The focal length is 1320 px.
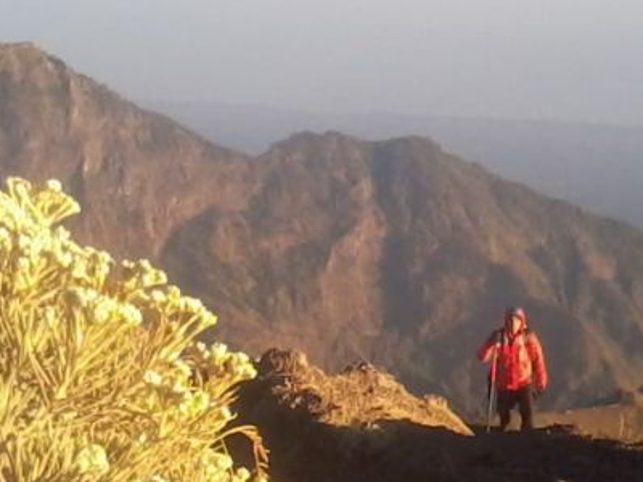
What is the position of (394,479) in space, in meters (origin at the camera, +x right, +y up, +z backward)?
(0.46, -1.50, -8.16)

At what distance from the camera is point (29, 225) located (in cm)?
373

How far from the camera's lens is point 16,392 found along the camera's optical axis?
3.35 metres

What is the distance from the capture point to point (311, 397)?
10.5 m

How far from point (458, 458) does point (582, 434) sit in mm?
2495

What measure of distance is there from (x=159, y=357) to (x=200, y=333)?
0.43 feet

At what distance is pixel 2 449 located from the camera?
10.1 ft

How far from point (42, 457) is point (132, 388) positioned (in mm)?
558

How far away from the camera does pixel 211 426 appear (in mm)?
3601

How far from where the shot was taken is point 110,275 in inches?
154

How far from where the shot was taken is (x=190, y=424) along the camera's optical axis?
3571mm

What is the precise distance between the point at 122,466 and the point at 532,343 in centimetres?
1018

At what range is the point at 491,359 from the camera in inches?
521

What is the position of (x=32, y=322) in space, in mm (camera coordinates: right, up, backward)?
(-762, -217, -3518)

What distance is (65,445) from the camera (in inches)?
120

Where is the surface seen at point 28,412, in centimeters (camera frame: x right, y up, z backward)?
(-74, -44, -336)
